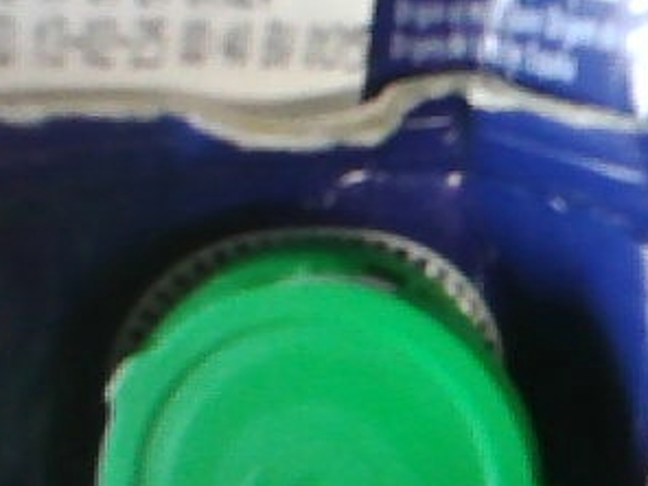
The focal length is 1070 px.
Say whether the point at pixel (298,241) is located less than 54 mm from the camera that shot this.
no

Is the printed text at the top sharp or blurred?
Blurred

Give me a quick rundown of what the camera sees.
A blurry close-up of a round green lid in front of a dark blue, shiny surface, with a pale ridged ring behind the lid. Along the top there's a wavy pale edge, with a white area of blurred printing on the left and a blue area with light text on the right.

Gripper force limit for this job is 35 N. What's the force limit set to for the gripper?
35 N

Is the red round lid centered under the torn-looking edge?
The round lid is green, not red.

